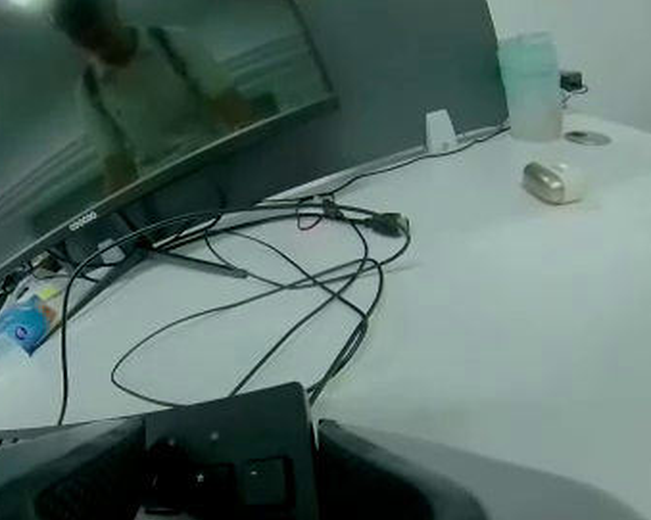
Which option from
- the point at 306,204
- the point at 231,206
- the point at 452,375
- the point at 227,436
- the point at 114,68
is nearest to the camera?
the point at 227,436

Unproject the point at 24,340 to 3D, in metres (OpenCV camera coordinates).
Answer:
(-0.390, 0.107, 0.237)

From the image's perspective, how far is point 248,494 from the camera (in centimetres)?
7.7

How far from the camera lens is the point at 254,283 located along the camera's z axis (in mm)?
256

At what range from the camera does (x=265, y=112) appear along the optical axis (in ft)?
0.852

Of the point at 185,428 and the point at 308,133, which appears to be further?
the point at 308,133

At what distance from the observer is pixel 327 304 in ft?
0.686

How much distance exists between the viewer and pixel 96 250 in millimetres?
385

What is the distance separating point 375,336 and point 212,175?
1.037ft

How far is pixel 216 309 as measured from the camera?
233mm

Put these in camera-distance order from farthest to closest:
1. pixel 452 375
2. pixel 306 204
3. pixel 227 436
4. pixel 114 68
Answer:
pixel 306 204
pixel 114 68
pixel 452 375
pixel 227 436

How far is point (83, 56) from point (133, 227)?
9.27 inches

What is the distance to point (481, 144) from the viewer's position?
1.313 ft

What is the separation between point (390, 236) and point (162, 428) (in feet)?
0.737

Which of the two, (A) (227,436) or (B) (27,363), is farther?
(B) (27,363)

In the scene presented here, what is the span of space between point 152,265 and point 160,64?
261 millimetres

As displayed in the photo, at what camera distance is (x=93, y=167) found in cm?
23.6

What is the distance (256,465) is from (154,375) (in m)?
0.144

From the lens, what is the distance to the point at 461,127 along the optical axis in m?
0.404

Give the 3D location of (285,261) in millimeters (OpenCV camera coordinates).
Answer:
(-37, 2, 273)

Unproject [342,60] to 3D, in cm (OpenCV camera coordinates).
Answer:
(3.5, -25.0, 34.0)

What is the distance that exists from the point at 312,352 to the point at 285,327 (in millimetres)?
32

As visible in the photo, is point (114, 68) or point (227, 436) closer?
point (227, 436)
